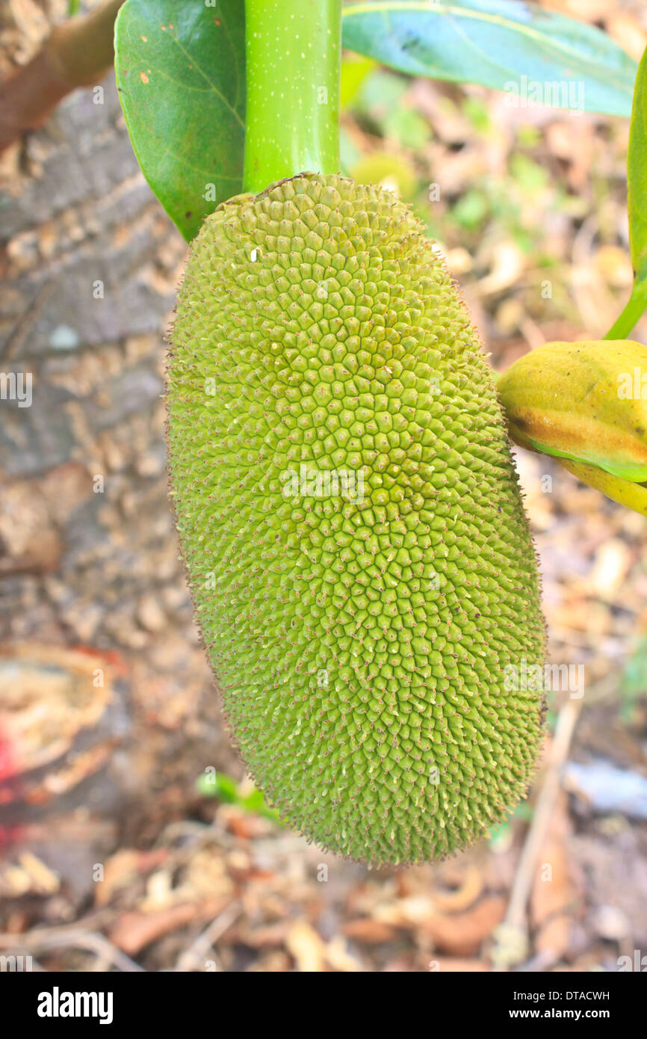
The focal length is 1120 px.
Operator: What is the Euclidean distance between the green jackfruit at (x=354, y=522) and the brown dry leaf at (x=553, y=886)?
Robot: 61 cm
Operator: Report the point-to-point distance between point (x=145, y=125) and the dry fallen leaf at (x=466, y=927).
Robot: 71 cm
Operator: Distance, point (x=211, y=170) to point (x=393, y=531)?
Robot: 21 cm
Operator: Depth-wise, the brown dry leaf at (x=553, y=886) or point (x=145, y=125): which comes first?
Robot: point (x=145, y=125)
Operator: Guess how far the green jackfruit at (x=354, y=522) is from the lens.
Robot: 50 cm
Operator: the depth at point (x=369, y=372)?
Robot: 50 cm
